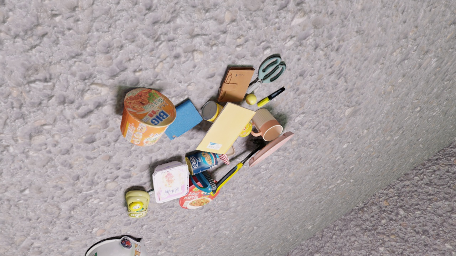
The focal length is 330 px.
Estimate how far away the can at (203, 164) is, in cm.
127.4
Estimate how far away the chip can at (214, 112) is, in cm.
117.4
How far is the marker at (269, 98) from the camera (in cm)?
123.7
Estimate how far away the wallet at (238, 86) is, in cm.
109.9
